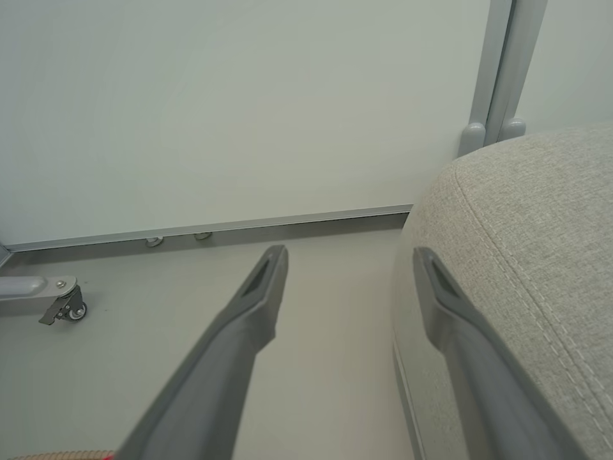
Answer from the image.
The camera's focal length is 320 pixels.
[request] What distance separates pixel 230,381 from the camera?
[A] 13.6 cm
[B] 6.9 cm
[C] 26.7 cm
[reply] B
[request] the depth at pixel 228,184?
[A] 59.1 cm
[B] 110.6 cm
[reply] A
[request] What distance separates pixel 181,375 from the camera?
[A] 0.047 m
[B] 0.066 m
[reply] B
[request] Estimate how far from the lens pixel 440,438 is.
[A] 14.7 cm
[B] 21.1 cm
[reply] B
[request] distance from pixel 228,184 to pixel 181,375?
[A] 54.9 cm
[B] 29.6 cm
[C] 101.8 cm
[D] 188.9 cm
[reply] A
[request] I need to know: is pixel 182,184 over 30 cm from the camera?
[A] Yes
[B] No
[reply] A
